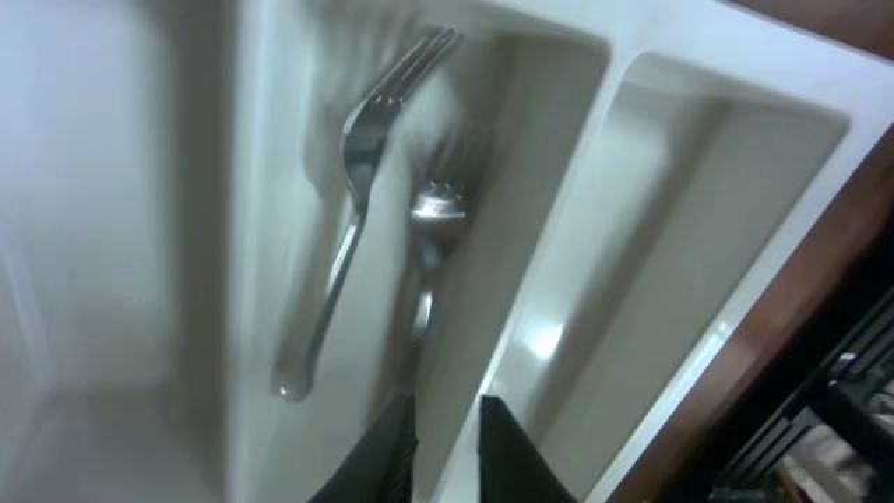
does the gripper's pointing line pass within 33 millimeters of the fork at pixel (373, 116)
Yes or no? No.
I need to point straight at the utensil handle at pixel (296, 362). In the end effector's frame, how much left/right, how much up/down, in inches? 3.1 left, then 3.3 down
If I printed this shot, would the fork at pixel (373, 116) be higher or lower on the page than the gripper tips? Higher.
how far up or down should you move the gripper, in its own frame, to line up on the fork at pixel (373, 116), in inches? 1.8 up
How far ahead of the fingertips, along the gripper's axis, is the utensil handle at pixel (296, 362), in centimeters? 12.1
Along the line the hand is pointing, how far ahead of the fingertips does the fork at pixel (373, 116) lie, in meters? 0.113
